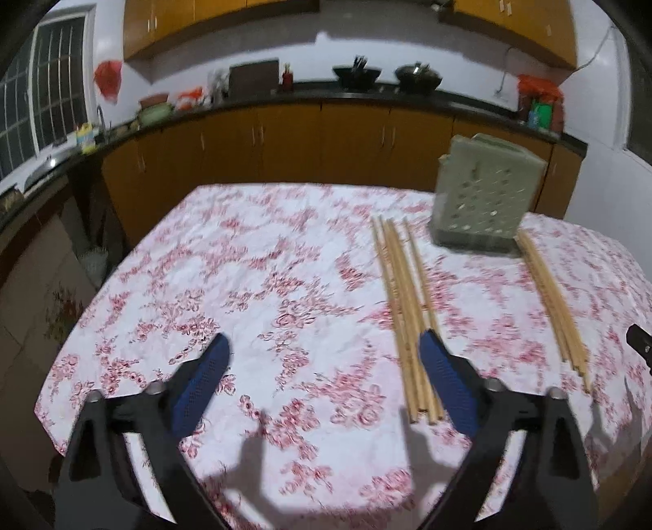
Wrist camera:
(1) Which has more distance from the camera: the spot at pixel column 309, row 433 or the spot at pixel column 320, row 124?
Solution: Probably the spot at pixel column 320, row 124.
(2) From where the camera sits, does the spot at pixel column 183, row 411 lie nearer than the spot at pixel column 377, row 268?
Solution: Yes.
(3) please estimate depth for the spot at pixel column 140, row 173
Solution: Estimated at 121.0 cm.
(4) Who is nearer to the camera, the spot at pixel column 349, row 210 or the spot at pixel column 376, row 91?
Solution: The spot at pixel column 349, row 210, I think.
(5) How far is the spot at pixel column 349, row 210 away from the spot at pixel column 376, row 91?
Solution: About 130.8 cm, straight-line.
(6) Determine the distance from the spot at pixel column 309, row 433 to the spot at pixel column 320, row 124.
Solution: Roughly 143.4 cm.
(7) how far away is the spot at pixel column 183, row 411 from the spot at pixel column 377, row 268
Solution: It's about 23.7 cm.
